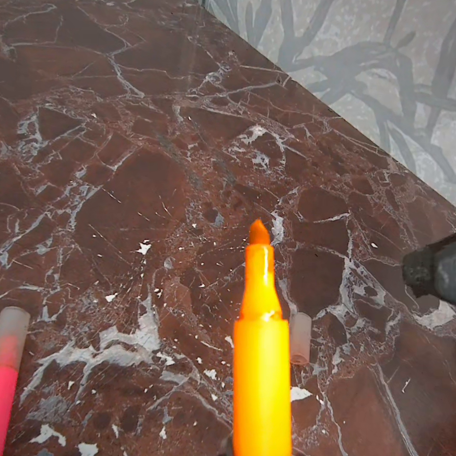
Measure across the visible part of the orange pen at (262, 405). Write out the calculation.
Actual size: about 1.4 cm
Edge pixels: (234, 405), (290, 405)
Size in pixels = 290 - 234 = 56 px
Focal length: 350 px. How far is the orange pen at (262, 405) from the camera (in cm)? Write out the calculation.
Depth = focal length * actual size / size in pixels = 350 * 1.4 / 56 = 8.7 cm
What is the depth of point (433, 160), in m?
0.57
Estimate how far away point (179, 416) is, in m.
0.22
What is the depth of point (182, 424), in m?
0.22
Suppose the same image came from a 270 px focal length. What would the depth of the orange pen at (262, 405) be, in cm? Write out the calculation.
Depth = focal length * actual size / size in pixels = 270 * 1.4 / 56 = 6.8 cm
